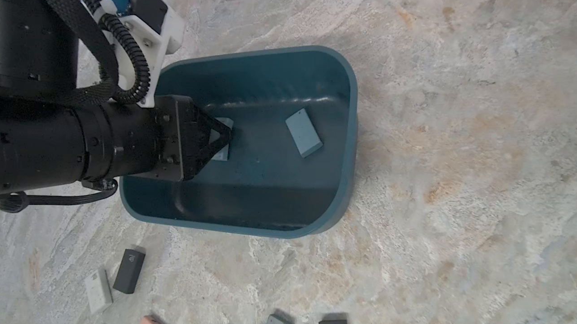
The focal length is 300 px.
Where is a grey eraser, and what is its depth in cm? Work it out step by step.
Pixel: (304, 134)
Edge pixels: (294, 113), (313, 152)
Span in the image = √((313 - 294)² + (152 - 113)²) = 43 px
Real span ≈ 4.7 cm
Distance = focal length × real span / span in the image = 300 × 4.7 / 43 = 32.8 cm
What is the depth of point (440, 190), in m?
0.28
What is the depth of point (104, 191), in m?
0.24
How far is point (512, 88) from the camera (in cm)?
27.6
